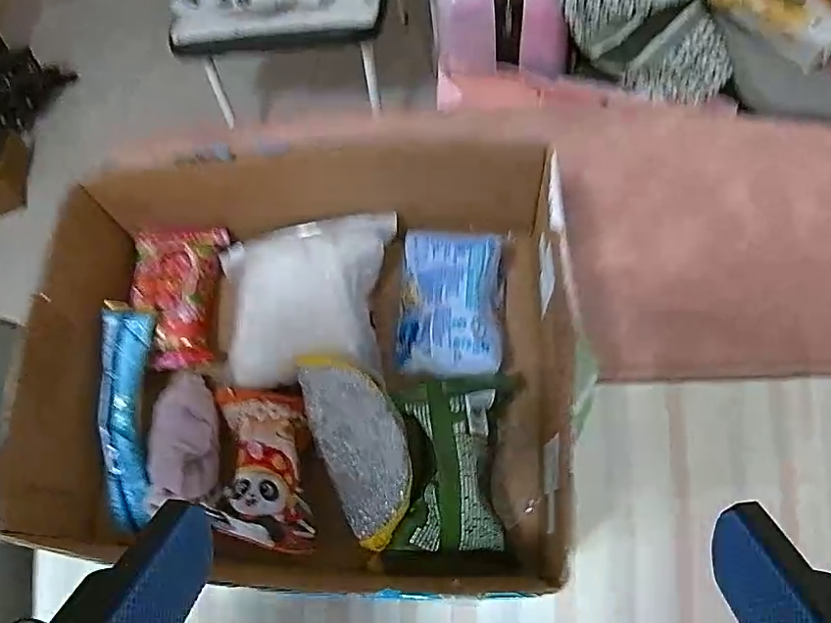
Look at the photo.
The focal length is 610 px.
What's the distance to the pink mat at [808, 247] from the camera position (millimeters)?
424mm
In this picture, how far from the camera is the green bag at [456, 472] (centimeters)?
32.0cm
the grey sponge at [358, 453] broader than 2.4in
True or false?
False
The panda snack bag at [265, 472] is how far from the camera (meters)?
0.343m
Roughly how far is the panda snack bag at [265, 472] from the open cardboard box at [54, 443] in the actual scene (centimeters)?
15.4cm
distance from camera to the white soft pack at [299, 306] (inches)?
14.3in
